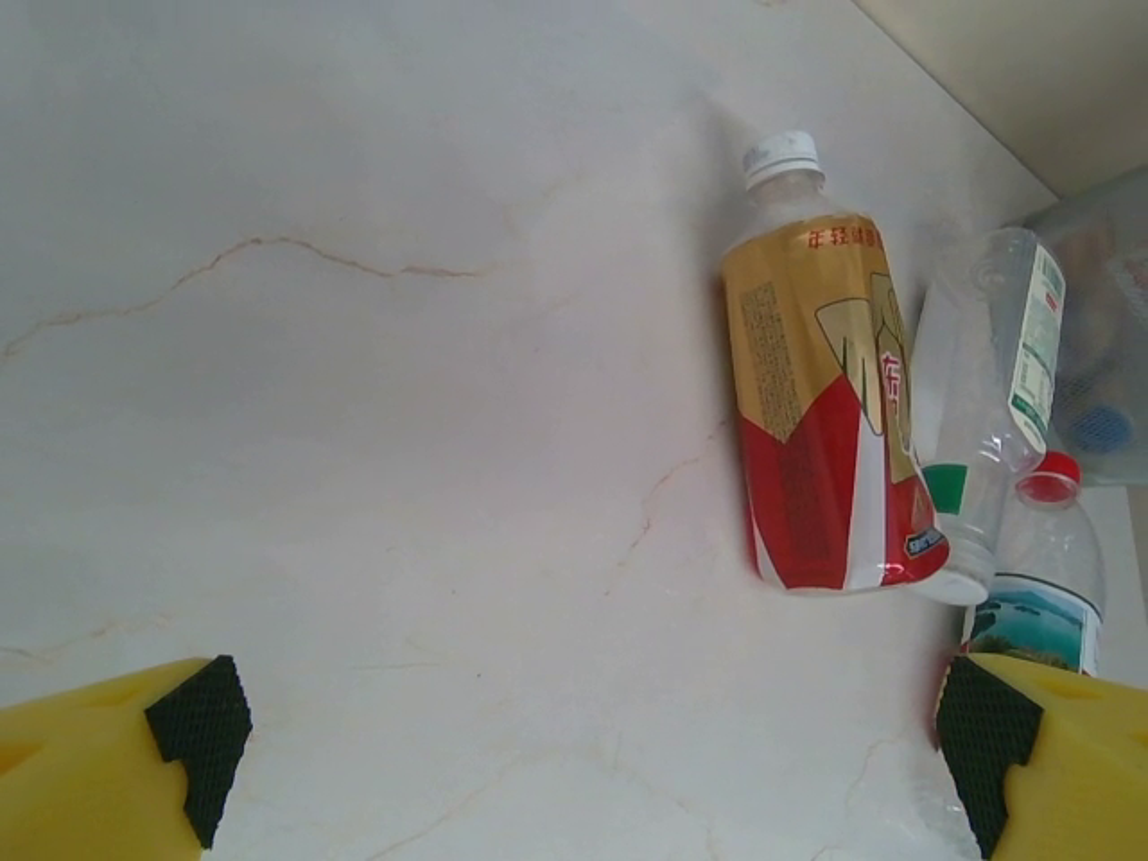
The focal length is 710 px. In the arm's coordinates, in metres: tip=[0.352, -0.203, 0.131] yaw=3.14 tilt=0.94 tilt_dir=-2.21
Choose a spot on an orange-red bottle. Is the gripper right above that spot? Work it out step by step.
Orange-red bottle: pixel (818, 411)
Spot straight below the gripper: (307, 658)
Offset right in the image ≈ 0.159 m
Offset up in the image ≈ 0.081 m
Image right, in the arm's axes = (cos(yaw), sin(yaw)) = (cos(3.14), sin(3.14)) = (-1.000, 0.002)
Image up, in the arm's axes = (-sin(yaw), cos(yaw)) = (-0.002, -1.000)
Move = offset right * image right + offset up * image up = 0.159 * (-1.000, 0.002) + 0.081 * (-0.002, -1.000) = (-0.159, -0.081) m
New position = tip + move = (0.352, -0.203) + (-0.159, -0.081) = (0.193, -0.284) m
Distance to move = sqrt((-0.159)^2 + (-0.081)^2) = 0.178 m
Lined up (within 0.02 m)? 0.178 >= 0.02, so no
